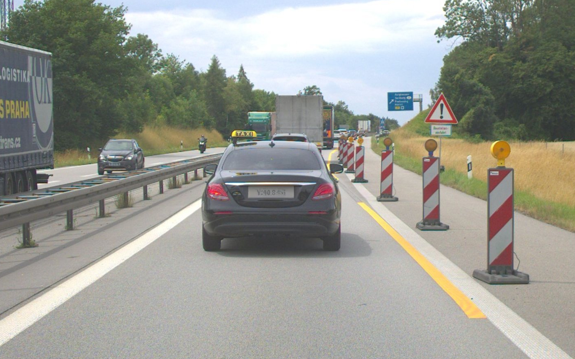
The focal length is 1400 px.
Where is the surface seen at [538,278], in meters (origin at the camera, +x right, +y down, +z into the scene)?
(2.62, 1.02, 14.62)

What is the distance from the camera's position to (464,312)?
12.3 m

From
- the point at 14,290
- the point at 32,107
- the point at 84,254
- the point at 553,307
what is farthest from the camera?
the point at 32,107

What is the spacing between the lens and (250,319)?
38.4 ft

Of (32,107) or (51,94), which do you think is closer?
(32,107)

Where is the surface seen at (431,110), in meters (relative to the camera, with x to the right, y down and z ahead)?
(5.03, -2.39, 48.86)

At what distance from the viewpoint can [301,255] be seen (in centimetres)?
1805

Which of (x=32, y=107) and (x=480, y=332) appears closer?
(x=480, y=332)

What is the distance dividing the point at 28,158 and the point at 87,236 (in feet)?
40.7

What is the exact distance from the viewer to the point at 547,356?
9.76 metres

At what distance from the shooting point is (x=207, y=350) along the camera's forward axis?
10036 millimetres

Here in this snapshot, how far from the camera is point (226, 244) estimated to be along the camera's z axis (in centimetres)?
1768

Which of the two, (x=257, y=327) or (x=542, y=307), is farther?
(x=542, y=307)

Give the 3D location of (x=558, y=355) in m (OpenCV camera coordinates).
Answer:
(1.90, 1.23, 9.80)

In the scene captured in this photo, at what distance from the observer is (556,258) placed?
17494mm

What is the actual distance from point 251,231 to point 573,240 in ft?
19.7

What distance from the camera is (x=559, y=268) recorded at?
640 inches

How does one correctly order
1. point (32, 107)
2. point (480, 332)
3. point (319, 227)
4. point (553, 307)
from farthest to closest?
point (32, 107), point (319, 227), point (553, 307), point (480, 332)

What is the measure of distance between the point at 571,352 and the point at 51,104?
1146 inches

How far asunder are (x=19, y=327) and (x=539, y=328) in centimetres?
414

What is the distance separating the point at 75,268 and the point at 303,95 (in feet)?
193

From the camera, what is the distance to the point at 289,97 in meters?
74.9

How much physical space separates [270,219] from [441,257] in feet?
7.65
